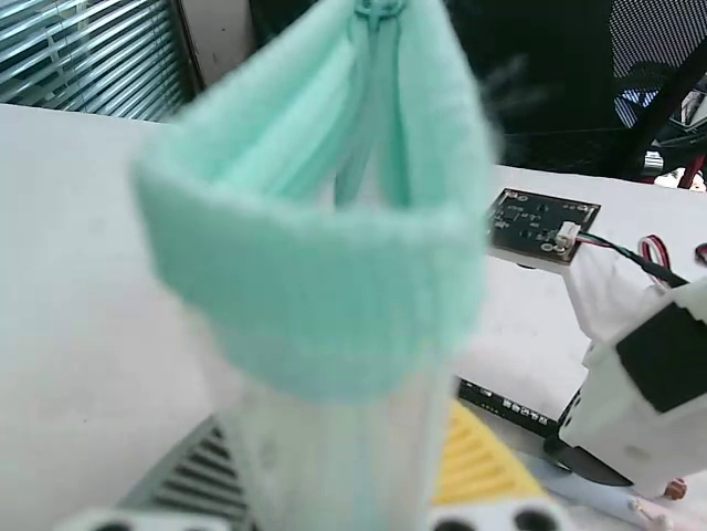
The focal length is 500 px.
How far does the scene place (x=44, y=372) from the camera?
27.5 cm

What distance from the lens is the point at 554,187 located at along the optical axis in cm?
45.6

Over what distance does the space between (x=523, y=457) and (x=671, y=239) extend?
0.261 metres

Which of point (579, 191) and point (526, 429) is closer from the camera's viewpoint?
point (526, 429)

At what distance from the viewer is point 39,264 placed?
337 mm

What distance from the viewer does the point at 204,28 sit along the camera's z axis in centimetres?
106.4

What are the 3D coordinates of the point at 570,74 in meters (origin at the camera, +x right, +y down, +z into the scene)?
(0.264, -0.231, 0.608)

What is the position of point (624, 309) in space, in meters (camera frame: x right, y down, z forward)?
(0.110, 0.018, 0.202)

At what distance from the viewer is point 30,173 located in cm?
41.5

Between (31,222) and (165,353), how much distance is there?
0.170 metres

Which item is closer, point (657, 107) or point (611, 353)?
point (611, 353)

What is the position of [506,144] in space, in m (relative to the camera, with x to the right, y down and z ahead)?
(0.215, -0.170, 0.704)

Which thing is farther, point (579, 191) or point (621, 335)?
point (579, 191)

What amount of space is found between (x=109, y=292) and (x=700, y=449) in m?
0.321

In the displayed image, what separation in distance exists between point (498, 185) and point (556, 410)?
231 mm

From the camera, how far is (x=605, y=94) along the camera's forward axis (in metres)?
0.620

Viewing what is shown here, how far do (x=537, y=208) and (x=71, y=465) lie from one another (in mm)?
251

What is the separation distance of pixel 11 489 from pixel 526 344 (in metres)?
0.285

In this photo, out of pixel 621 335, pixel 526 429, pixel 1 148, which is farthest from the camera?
pixel 1 148

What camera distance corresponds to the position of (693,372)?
0.551 ft

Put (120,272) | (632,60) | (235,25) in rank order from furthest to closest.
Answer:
1. (235,25)
2. (632,60)
3. (120,272)

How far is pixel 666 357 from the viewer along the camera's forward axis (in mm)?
174

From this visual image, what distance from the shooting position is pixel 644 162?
0.697 meters
